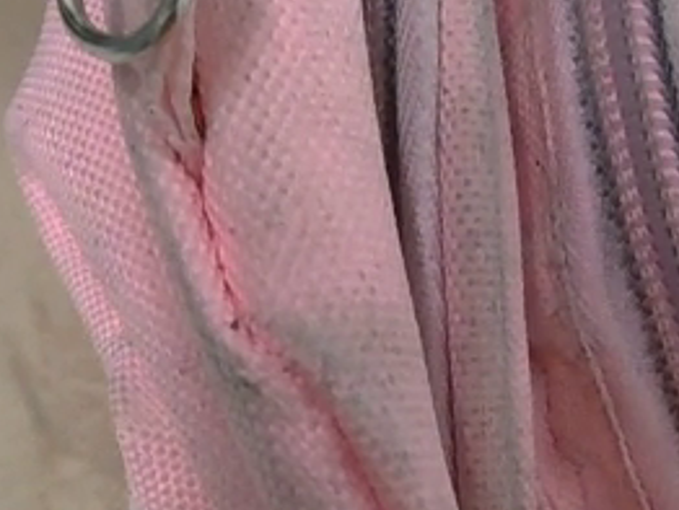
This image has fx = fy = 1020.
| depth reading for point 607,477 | 11 cm |
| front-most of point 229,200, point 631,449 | Point 229,200 |
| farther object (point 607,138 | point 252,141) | Point 607,138 |
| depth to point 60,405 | 28 cm |
